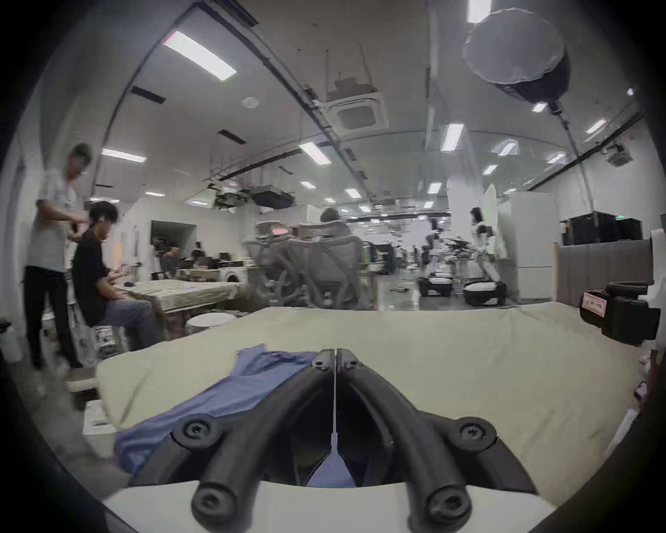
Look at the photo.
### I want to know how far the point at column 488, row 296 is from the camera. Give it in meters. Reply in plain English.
Somewhere near 2.31 m.

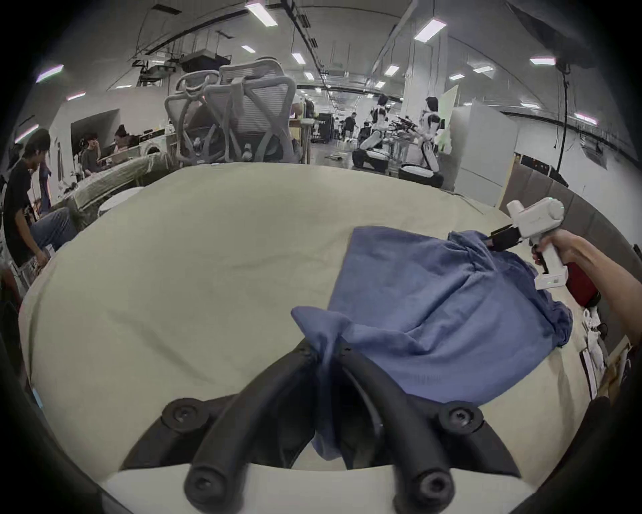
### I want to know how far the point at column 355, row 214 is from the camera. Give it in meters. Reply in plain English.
Somewhere near 0.43 m.

